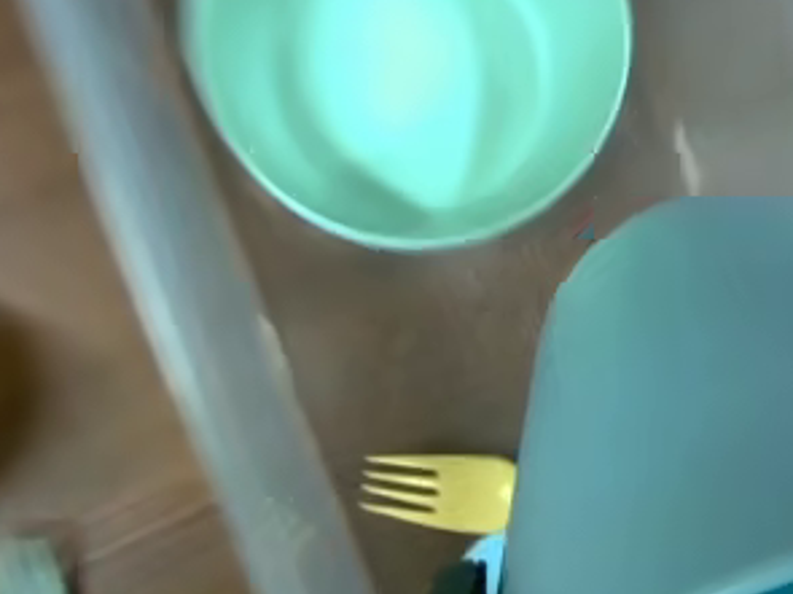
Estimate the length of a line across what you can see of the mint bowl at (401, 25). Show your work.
True size ≈ 12.2 cm
Edge pixels: (181, 30), (630, 30)
Apparent size = 630 - 181 = 449 px
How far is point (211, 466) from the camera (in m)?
0.290
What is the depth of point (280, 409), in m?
0.294
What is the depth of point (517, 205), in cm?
25.7
